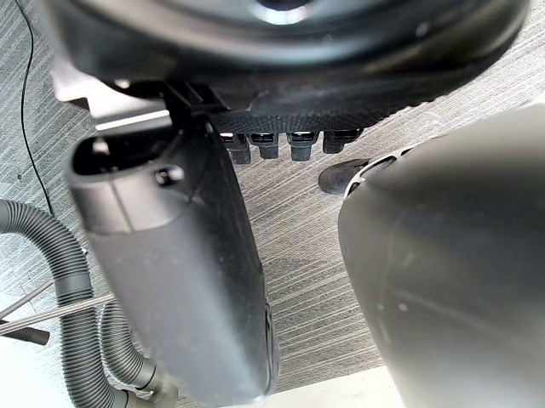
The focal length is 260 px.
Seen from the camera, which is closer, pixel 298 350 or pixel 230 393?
pixel 230 393

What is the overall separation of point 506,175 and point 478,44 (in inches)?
4.55

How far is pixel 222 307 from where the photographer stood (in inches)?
2.40

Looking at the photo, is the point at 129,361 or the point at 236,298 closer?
the point at 236,298

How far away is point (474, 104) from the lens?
0.54 meters

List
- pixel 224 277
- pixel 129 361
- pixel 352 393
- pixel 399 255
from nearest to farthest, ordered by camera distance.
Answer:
pixel 224 277 < pixel 399 255 < pixel 129 361 < pixel 352 393

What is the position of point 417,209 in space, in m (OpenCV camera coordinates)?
(0.084, 0.001, 0.155)

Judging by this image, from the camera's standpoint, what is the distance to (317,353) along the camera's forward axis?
28.60 inches

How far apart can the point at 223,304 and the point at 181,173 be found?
0.105ft

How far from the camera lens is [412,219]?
0.15 metres

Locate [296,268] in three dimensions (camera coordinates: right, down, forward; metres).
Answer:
(0.052, 0.162, 0.692)

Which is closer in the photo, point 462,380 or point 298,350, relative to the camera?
point 462,380

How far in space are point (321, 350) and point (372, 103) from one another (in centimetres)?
79.3

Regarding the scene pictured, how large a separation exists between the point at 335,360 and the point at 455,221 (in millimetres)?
725

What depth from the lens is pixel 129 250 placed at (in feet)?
0.16

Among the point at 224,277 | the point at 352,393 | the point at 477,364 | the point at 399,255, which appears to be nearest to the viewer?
the point at 224,277

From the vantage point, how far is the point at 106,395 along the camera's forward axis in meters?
0.40

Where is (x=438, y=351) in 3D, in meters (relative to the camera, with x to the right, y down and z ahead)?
(0.073, 0.065, 0.116)

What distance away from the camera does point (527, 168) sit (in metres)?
0.13

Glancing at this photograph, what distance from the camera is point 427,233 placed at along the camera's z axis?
0.14 m

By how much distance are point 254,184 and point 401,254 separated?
0.55 m

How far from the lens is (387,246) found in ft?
0.53

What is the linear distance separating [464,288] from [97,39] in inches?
5.64
